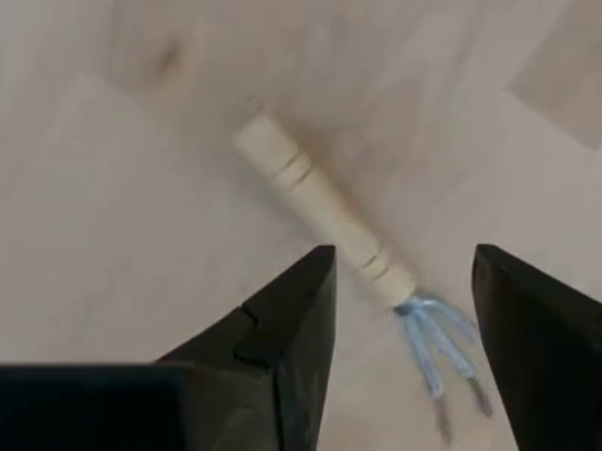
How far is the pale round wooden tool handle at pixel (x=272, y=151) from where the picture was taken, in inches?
about 7.5 in

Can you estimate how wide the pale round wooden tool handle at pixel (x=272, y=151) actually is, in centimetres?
about 1.6 cm

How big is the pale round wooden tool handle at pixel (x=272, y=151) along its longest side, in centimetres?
about 9.8 cm

